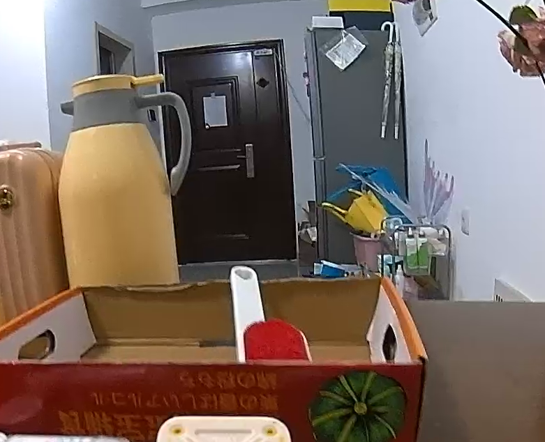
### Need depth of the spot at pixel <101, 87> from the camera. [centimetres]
58.6

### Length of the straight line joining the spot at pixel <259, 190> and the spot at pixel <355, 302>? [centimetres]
431.5

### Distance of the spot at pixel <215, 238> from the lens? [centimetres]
489.0

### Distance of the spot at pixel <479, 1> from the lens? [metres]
0.486

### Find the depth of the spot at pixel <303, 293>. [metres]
0.514

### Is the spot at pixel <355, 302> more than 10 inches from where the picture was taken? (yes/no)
Yes

